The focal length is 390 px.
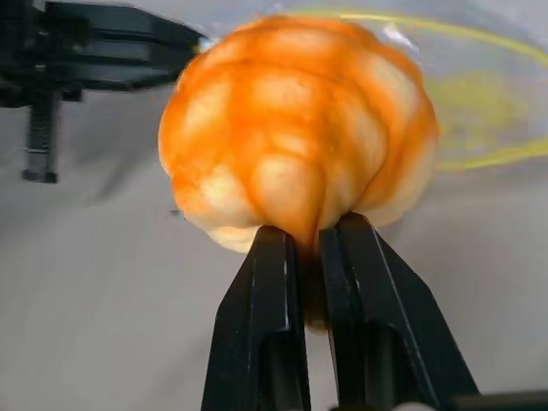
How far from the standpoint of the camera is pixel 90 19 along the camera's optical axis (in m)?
0.151

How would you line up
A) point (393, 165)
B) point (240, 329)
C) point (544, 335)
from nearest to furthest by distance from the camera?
point (240, 329) < point (393, 165) < point (544, 335)

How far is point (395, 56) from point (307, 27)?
2.4cm

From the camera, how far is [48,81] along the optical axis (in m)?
0.158

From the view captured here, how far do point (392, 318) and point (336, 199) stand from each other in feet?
0.089

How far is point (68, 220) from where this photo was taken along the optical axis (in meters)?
0.213

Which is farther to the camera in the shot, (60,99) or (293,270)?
(60,99)

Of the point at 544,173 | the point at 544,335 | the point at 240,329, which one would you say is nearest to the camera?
the point at 240,329

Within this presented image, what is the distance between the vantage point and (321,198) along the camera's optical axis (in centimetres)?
7.7

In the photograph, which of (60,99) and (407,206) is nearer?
(407,206)

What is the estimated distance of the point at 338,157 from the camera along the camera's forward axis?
78 millimetres

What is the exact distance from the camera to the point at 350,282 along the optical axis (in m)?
0.068

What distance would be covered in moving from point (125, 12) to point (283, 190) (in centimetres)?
12.5

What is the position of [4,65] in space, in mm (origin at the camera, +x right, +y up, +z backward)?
(-102, 53, -141)

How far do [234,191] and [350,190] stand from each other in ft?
0.081

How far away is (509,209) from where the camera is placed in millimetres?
174

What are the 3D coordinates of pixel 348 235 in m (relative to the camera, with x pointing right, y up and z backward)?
(0.015, -0.006, -0.077)

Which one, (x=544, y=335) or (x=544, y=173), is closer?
(x=544, y=335)

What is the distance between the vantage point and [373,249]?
0.073 m

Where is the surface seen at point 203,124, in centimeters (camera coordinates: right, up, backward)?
(-1.6, 1.8, -8.6)

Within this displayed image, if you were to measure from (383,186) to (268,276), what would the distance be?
0.039 m

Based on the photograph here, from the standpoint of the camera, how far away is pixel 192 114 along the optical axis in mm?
88

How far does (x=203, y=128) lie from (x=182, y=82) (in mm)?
20
